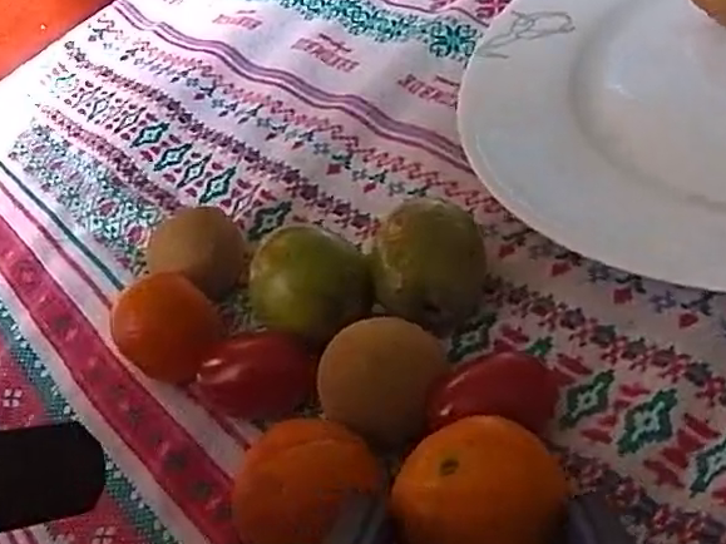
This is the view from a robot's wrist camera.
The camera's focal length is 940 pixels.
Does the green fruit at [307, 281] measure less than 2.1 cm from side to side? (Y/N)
N
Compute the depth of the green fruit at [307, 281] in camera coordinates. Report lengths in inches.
approx. 8.5 in
